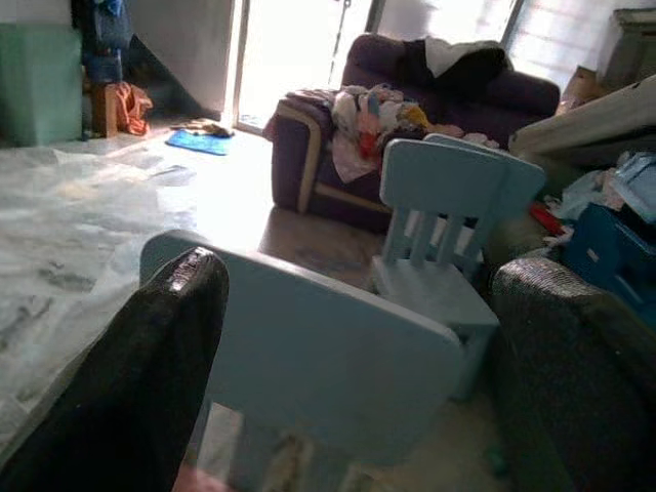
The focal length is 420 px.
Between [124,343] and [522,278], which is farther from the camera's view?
[522,278]

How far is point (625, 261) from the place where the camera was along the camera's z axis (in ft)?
2.732

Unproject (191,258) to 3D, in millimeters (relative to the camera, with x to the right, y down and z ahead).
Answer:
(-30, 4, 93)

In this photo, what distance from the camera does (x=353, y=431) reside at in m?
0.429

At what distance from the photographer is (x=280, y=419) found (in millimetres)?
446

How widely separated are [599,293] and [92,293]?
1.377 m

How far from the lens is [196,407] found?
0.085m

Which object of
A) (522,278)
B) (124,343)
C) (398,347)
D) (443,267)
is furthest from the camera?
(443,267)

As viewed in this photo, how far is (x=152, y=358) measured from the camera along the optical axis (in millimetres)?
64

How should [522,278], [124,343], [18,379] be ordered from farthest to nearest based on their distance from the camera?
[18,379]
[522,278]
[124,343]

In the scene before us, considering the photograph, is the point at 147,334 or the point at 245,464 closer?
the point at 147,334

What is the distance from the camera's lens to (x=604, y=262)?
0.893 meters

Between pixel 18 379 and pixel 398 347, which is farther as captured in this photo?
pixel 18 379

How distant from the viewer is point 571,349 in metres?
0.074

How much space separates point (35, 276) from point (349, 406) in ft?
3.963

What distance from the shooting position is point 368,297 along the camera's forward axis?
41.4 cm

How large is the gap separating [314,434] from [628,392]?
0.423 m

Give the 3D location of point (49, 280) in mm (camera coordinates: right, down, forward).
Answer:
(-822, 111, 1240)

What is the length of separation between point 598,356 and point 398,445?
398 millimetres

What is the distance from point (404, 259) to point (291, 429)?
0.837m

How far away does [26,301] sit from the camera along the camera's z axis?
114.8 cm

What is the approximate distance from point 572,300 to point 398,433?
0.385m

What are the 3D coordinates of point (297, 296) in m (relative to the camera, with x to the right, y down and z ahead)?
(-0.029, 0.053, 0.409)
